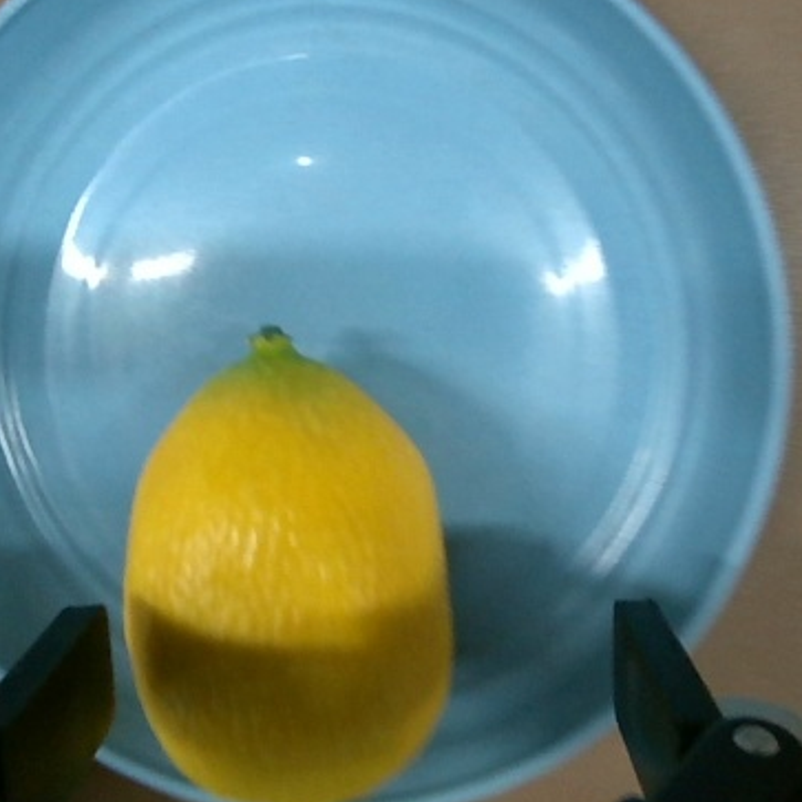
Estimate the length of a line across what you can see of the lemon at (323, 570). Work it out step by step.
Physical span ≈ 5.9 cm
Endpoints: (127, 570), (445, 570)
Span in pixels = 445 − 127 = 318 px
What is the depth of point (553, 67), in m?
0.187
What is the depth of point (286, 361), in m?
0.170
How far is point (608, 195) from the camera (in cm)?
18.9
